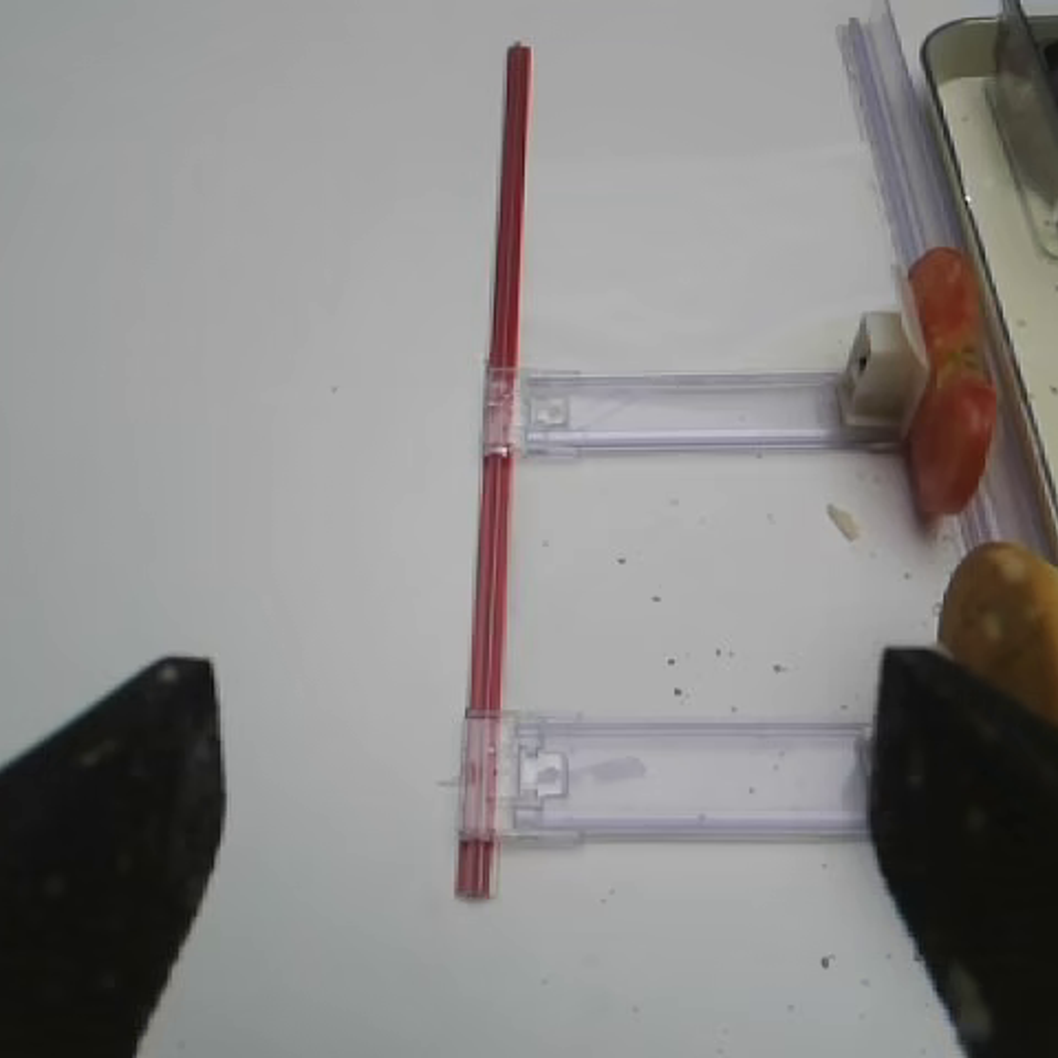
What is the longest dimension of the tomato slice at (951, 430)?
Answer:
Around 0.05 meters long.
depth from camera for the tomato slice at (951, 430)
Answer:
I'd estimate 0.34 meters.
